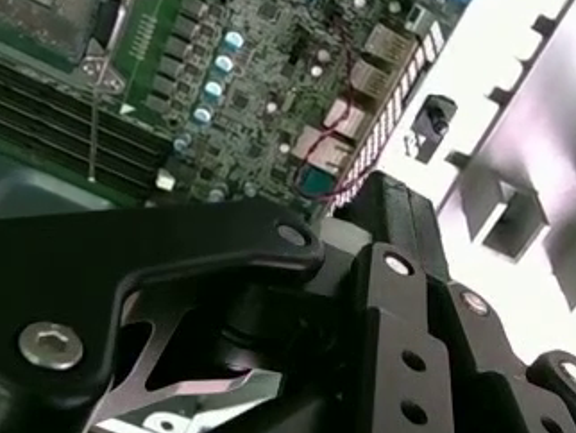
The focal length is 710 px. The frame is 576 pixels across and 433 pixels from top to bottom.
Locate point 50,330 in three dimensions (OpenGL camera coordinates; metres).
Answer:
(-0.026, -0.013, -0.079)

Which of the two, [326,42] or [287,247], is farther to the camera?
[326,42]

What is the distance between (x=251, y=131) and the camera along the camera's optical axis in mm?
362

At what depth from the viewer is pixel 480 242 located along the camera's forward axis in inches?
13.88

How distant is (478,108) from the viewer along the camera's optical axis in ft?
1.196

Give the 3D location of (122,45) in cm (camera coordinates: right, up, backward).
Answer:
(-7.8, 8.1, -34.7)

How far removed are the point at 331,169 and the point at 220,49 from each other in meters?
0.077

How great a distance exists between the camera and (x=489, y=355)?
0.112 m

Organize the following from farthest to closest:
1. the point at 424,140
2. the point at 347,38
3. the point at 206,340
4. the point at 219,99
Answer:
the point at 219,99, the point at 347,38, the point at 424,140, the point at 206,340

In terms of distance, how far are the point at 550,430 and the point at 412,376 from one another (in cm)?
2.3

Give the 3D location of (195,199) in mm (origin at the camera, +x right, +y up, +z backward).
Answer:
(-48, 9, -381)

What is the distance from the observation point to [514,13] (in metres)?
0.341

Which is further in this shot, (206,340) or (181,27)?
(181,27)

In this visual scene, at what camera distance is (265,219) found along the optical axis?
0.389ft

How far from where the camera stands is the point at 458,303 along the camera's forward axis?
0.406 feet

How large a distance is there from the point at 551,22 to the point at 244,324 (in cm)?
28.9

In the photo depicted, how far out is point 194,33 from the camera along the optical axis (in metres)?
0.336

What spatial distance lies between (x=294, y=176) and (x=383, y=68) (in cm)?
7.7

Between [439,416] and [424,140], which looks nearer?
[439,416]

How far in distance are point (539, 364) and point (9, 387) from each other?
0.278 ft

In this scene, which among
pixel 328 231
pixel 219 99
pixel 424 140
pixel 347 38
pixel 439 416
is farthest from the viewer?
pixel 219 99

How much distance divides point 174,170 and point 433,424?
0.963ft

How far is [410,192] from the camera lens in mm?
162
